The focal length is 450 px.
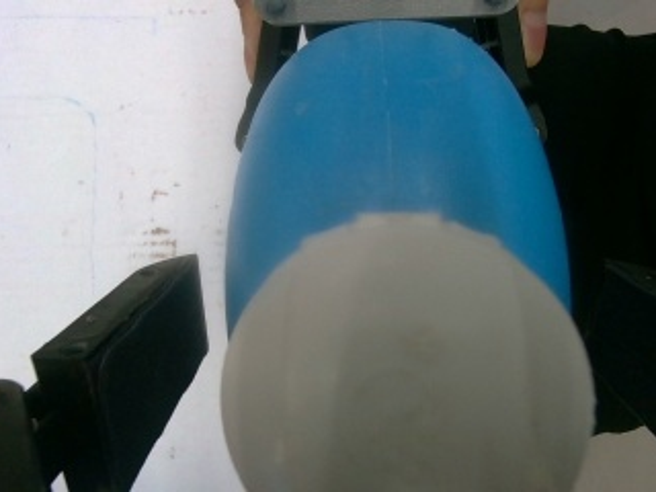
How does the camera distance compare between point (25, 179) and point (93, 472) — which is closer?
point (93, 472)

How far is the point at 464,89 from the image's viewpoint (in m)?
0.090

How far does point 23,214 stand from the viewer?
1.353 feet

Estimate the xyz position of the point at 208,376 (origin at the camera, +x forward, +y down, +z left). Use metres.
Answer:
(0.403, 0.117, 0.107)

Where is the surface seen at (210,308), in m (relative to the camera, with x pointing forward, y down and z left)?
(0.401, 0.056, 0.105)

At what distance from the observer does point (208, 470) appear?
406mm

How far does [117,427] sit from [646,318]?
8.8cm

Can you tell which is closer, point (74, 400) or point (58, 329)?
point (74, 400)

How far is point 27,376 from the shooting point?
416 mm

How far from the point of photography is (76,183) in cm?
40.8

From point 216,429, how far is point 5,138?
0.326 meters

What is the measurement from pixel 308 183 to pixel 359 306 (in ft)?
0.080

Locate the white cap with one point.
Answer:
(406, 359)

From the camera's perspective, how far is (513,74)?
0.451 feet

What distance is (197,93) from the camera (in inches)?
15.61

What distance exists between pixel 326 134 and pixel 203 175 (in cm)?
33.4

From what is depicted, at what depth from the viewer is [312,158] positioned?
0.083m

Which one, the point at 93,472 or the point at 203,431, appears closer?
the point at 93,472
